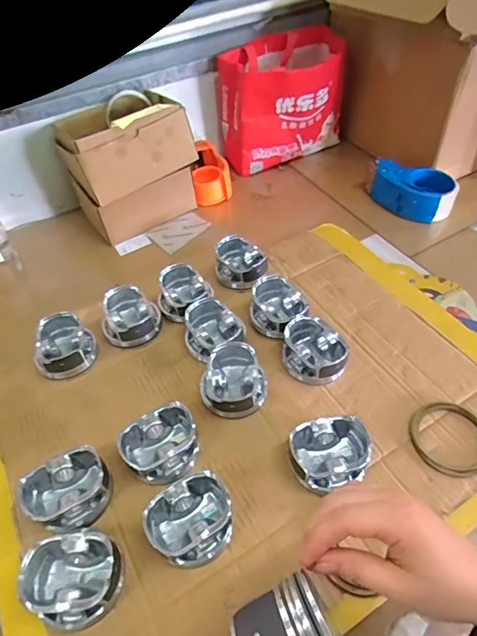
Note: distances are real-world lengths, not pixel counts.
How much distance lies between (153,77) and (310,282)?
47.3 centimetres

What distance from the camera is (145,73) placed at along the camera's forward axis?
77.8cm

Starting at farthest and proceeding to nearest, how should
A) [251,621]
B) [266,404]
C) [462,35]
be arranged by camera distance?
[462,35] → [266,404] → [251,621]

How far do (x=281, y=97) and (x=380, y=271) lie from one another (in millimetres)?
366

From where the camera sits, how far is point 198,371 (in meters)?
0.59

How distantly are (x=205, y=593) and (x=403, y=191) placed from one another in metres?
0.67

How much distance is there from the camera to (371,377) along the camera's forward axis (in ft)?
1.87

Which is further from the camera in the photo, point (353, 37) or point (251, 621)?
point (353, 37)

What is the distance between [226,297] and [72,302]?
1.319ft

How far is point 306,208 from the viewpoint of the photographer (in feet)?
2.74

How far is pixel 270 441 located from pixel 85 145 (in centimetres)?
50.6

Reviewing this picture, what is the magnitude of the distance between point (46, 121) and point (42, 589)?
2.250 feet

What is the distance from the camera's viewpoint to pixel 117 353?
24.57 inches

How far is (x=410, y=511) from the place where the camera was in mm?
261

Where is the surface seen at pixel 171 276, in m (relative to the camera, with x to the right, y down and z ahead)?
(-0.104, -0.065, 0.671)

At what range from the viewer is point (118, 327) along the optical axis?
603 millimetres

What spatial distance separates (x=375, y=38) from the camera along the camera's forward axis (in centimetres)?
78.3

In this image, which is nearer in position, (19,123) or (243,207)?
(19,123)

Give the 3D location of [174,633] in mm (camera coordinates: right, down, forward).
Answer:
(-60, 293, 403)

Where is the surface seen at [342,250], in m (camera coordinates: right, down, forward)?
(0.179, -0.115, 0.743)

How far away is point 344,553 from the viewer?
0.878 feet

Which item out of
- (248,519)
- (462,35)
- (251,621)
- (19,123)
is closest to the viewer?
(251,621)

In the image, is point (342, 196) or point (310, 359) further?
point (342, 196)
